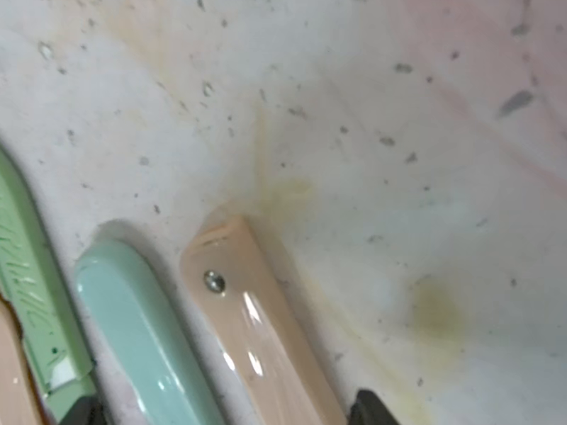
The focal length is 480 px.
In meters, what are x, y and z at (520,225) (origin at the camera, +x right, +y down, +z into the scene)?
(0.047, 0.002, 0.106)

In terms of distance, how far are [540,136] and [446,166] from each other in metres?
0.02

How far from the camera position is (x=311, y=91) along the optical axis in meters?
0.11

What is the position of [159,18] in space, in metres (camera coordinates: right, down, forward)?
(-0.030, -0.044, 0.108)

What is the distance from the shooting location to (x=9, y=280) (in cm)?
13.9

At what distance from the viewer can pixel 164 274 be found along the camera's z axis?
133mm

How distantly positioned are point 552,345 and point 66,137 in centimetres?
12.5

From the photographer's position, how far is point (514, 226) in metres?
0.11

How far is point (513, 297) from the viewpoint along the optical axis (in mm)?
112

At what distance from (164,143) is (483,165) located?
0.07 meters

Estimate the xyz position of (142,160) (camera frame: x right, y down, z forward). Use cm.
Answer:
(-3.8, -1.3, 12.2)

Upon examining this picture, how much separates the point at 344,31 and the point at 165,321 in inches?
3.26

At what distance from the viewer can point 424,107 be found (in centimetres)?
10.2

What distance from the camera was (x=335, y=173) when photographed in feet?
0.36

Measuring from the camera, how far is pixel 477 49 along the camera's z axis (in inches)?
3.78

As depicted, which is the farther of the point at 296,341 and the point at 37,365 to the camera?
the point at 37,365

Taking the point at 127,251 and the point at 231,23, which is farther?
the point at 127,251

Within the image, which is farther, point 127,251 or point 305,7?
point 127,251

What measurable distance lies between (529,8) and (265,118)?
55 mm

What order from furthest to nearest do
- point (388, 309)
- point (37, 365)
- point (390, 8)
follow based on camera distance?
point (37, 365)
point (388, 309)
point (390, 8)

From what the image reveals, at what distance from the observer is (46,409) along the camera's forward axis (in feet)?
0.51

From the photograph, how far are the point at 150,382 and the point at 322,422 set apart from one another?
0.153 ft

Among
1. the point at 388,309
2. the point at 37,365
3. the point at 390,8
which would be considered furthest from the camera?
the point at 37,365
